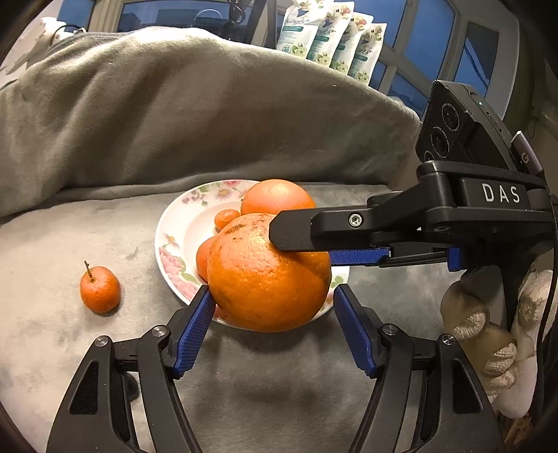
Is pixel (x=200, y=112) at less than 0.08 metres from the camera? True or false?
False
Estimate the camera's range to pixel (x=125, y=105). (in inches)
In camera coordinates, pixel (x=125, y=105) has a depth of 6.2 inches.
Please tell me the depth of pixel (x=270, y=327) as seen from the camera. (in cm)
Pixel (x=270, y=327) is at a depth of 9.7 centimetres.
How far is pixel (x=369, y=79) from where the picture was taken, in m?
Seen from the camera, pixel (x=369, y=79) lies at a depth of 0.395 metres.
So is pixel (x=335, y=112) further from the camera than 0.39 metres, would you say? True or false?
False
